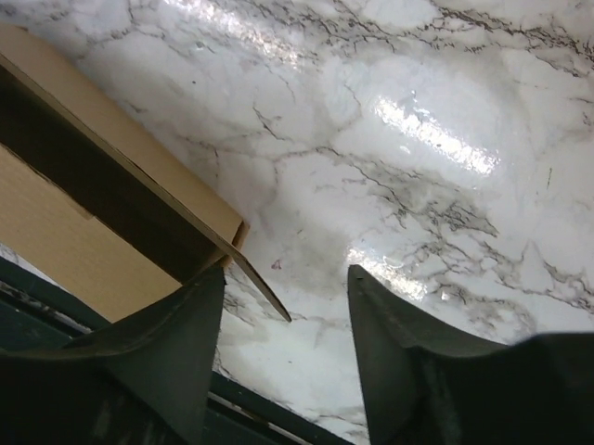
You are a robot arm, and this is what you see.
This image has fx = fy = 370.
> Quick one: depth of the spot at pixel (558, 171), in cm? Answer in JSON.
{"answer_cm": 23.4}
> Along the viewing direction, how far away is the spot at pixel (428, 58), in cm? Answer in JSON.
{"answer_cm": 22.2}
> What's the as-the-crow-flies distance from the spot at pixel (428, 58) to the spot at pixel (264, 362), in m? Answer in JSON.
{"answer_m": 0.246}
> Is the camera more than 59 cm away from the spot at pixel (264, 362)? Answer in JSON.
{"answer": false}
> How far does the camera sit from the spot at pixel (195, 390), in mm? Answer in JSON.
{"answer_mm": 109}
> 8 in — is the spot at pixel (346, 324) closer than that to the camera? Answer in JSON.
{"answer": false}
